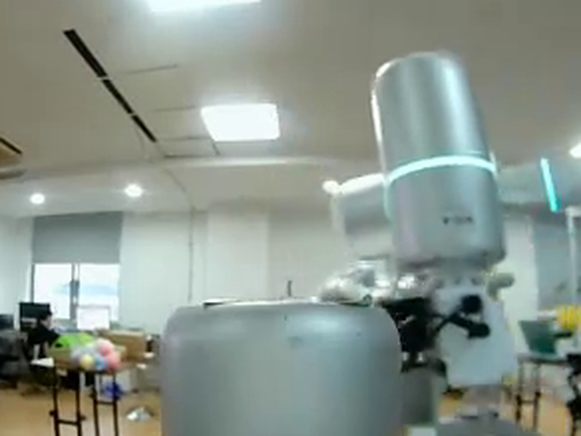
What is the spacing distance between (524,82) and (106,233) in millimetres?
4970

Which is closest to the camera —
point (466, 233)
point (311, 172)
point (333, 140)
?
point (466, 233)

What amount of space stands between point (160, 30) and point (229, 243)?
3.237m

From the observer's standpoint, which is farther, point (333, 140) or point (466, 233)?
point (333, 140)

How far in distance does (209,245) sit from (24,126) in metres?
2.703

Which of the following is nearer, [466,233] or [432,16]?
[466,233]

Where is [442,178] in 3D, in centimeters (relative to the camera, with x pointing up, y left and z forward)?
(3.2, -11.5, 30.4)

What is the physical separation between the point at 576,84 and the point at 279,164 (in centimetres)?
292.4

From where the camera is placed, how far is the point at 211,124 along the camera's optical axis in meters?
3.488

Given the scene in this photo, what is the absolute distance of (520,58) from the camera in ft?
8.056

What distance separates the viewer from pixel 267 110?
331.6 centimetres

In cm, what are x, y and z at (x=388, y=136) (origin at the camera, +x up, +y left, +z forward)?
(7.0, -8.2, 34.5)

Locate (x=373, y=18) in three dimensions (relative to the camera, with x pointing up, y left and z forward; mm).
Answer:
(1182, -479, 2260)

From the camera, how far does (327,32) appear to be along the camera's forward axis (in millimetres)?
2401

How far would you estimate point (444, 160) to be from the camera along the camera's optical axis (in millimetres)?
307

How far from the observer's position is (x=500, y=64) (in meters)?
2.562

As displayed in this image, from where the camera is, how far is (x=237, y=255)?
5113mm

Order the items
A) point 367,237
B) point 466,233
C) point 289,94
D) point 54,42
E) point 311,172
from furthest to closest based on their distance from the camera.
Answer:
point 311,172
point 289,94
point 54,42
point 367,237
point 466,233

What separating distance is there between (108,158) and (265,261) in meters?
2.225

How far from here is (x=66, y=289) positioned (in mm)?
4896

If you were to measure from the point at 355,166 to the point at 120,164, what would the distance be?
2465mm

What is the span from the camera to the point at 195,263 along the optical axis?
5.070 meters
